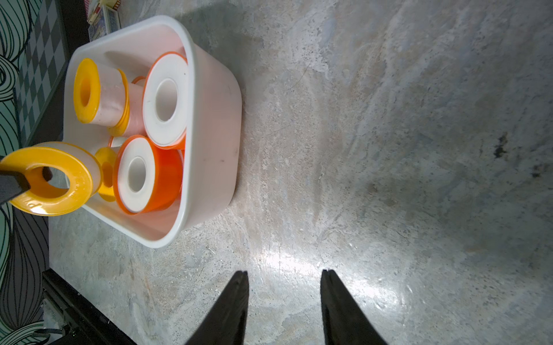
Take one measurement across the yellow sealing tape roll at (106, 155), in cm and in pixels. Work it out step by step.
Physical span ≈ 5.6 cm
Edge pixels: (105, 147), (105, 200)
Span in pixels = 200 − 147 = 53 px
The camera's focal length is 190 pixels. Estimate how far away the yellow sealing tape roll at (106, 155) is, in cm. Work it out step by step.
Distance from the camera = focal length × physical span ÷ span in pixels = 190 × 5.6 ÷ 53 = 20.1 cm
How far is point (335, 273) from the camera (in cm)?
9.0
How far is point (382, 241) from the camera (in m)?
0.130
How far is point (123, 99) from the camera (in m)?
0.197
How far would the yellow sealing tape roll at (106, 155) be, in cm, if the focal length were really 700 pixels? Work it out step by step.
Distance from the camera = focal length × physical span ÷ span in pixels = 700 × 5.6 ÷ 53 = 74.0 cm
